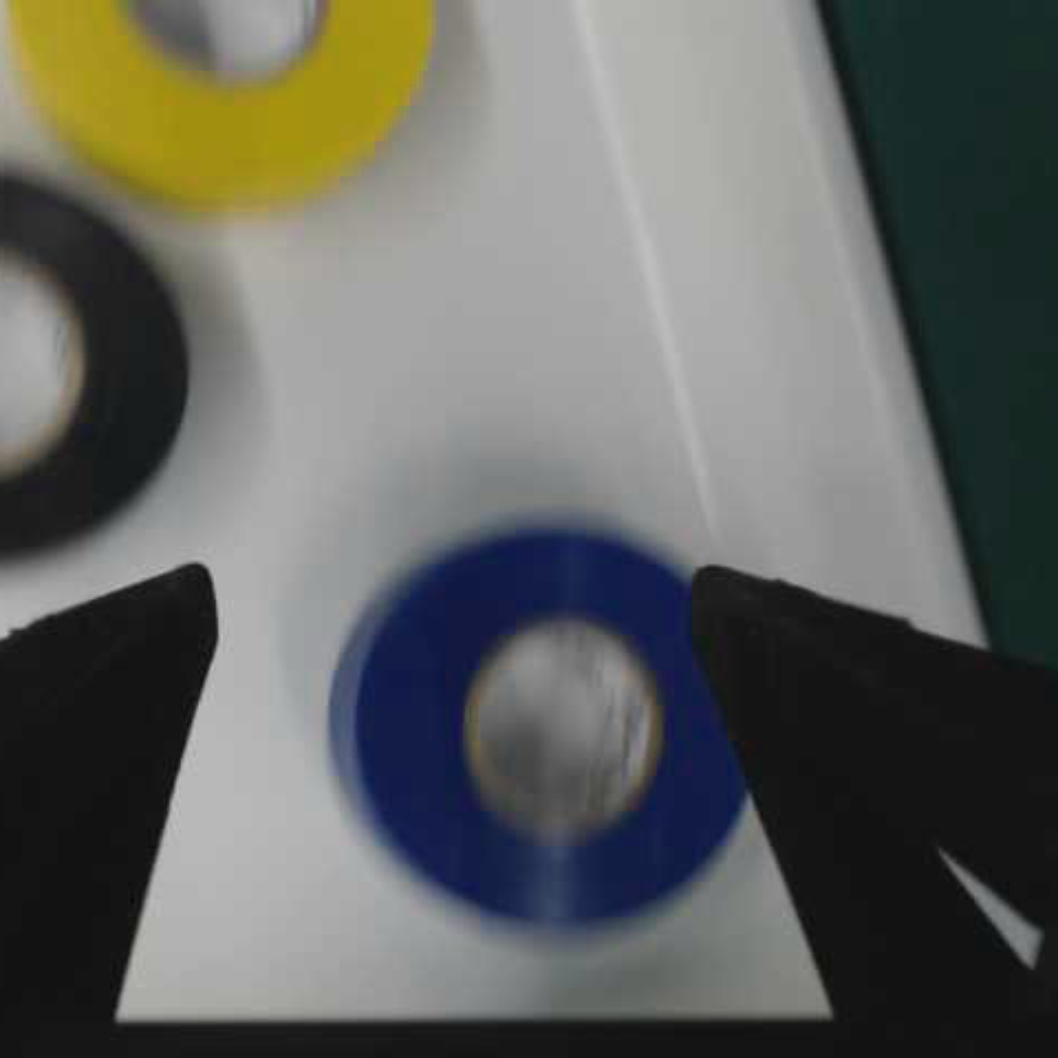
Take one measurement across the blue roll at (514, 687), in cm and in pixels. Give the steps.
Real size ≈ 6.8 cm
Edge pixels: (473, 542), (583, 924)
Size in the image = √((583 - 473)² + (924 - 542)²) = 398 px
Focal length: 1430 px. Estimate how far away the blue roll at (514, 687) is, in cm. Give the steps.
Distance from the camera = focal length × real size / size in the image = 1430 × 6.8 / 398 = 24.4 cm
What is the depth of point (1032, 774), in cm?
8.7
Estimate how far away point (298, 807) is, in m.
0.256
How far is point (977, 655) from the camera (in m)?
0.112
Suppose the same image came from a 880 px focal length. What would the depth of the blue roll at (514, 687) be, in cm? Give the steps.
Distance from the camera = focal length × real size / size in the image = 880 × 6.8 / 398 = 15.0 cm
